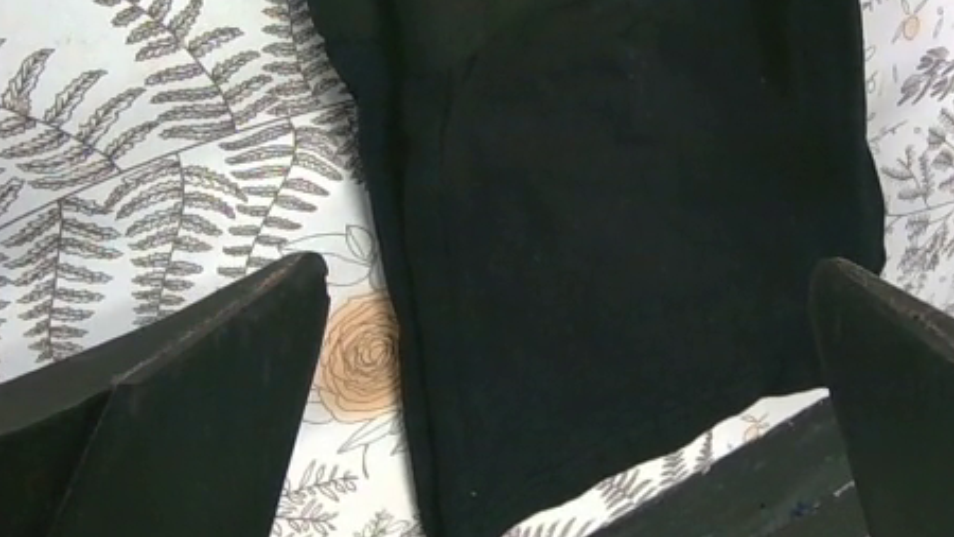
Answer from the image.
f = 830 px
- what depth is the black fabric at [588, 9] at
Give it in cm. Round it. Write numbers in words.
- twenty-two centimetres
